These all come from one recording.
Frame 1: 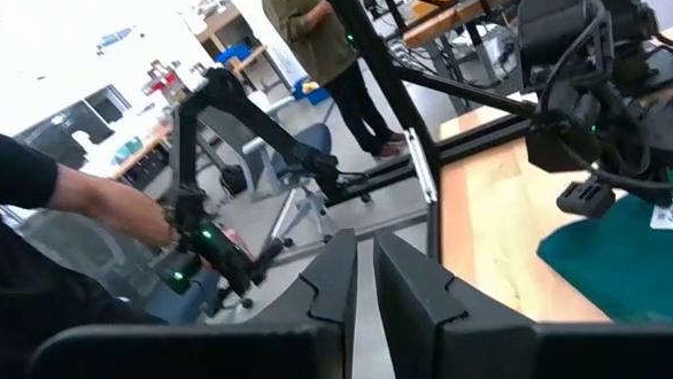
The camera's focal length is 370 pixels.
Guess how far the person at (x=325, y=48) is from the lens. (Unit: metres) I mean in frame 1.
Its depth is about 2.31 m.

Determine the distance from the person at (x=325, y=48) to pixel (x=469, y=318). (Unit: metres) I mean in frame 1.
~2.42 m

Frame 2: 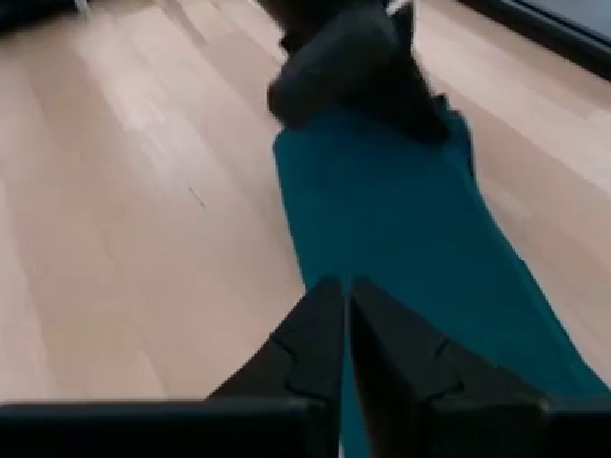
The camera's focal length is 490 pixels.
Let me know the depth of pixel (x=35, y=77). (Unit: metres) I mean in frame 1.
Roughly 3.83 m.

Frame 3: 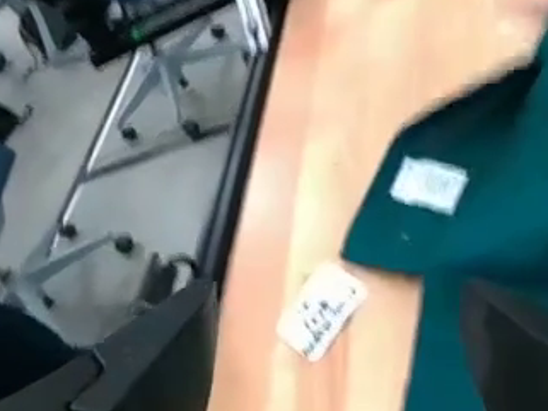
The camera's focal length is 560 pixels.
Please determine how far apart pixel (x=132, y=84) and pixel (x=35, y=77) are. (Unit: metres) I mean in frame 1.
They're about 0.94 m apart.

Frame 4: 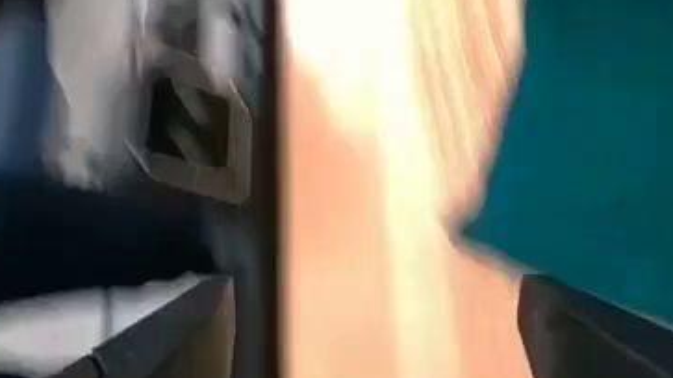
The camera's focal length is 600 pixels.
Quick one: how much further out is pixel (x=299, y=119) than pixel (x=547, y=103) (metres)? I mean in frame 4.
My estimate is 0.07 m.

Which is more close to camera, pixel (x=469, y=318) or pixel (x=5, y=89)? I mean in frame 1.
It's pixel (x=469, y=318).

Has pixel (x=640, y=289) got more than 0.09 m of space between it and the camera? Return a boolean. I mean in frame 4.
True

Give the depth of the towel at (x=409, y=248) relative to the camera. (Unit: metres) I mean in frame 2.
Its depth is about 0.27 m.

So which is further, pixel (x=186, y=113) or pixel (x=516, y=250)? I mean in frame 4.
The more distant is pixel (x=186, y=113).

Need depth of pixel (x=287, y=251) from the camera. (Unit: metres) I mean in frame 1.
The depth is 2.65 m.

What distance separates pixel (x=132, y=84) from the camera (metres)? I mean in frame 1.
4.49 m or so.

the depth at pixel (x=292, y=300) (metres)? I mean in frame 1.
0.07 m, roughly.

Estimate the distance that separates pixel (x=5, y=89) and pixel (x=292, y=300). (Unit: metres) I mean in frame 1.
Straight line: 4.94 m.

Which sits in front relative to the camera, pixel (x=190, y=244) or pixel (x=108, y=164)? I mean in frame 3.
Closer: pixel (x=190, y=244)

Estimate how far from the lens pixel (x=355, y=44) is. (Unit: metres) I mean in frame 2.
0.19 m.

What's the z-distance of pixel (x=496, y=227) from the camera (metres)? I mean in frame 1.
Approximately 0.57 m.

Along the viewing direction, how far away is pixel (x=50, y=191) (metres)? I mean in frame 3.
The depth is 2.65 m.

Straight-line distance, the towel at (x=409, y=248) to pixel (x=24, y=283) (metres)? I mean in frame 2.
Looks like 0.23 m.

